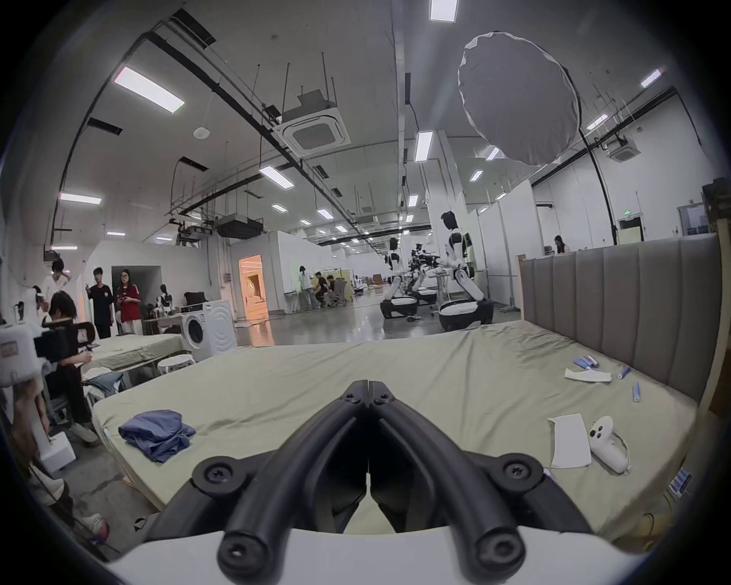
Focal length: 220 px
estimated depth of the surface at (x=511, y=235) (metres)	2.78
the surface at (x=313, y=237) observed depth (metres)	9.01
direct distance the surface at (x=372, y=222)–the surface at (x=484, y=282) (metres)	5.42
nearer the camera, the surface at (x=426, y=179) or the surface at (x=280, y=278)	surface at (x=426, y=179)
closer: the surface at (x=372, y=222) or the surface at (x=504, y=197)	surface at (x=504, y=197)
